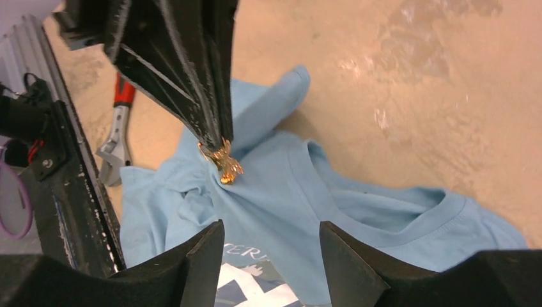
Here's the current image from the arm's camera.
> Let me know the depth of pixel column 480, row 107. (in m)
0.272m.
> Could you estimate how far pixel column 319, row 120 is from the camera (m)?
0.324m.
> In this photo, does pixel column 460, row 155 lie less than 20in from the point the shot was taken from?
Yes.
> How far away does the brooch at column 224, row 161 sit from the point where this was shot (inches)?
7.3in.
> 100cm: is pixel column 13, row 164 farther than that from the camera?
No.
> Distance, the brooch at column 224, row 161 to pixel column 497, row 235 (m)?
0.236m.
